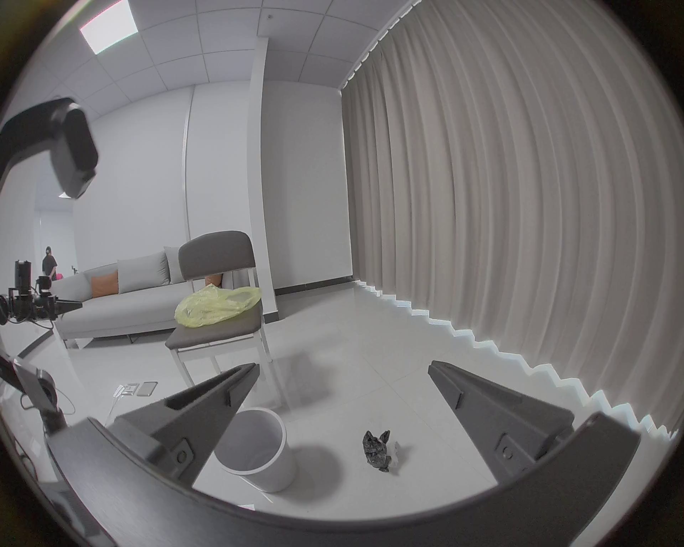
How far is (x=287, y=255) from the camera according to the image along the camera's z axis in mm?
2244

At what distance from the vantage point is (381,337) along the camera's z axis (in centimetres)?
125.0

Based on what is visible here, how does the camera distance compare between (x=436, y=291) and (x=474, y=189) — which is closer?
(x=474, y=189)

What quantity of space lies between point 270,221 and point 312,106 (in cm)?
174.0

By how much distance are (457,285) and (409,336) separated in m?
0.485

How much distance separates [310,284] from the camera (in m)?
2.430

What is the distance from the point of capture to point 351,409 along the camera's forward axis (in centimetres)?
69.7

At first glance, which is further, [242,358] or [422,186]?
[422,186]

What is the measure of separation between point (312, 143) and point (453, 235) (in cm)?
208.8

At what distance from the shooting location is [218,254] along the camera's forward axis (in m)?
0.821

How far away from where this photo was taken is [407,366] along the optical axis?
925mm

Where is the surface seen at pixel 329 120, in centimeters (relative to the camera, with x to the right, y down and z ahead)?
(-16.6, -214.1, 212.1)

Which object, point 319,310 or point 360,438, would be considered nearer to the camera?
point 360,438

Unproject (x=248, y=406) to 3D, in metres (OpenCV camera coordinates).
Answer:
(-0.445, 0.635, 0.707)

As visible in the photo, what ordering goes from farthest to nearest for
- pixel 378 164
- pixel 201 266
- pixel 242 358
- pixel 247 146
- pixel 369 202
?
1. pixel 369 202
2. pixel 378 164
3. pixel 247 146
4. pixel 242 358
5. pixel 201 266

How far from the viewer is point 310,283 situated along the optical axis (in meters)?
2.425

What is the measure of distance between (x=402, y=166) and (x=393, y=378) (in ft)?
5.336

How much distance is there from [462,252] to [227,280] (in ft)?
5.653

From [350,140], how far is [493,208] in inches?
81.76

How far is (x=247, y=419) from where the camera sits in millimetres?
460

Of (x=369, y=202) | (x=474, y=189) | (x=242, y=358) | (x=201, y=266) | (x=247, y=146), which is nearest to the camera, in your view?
(x=201, y=266)

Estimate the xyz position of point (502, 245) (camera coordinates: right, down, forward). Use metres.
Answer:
(0.887, -0.158, 0.808)

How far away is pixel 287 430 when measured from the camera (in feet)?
1.964
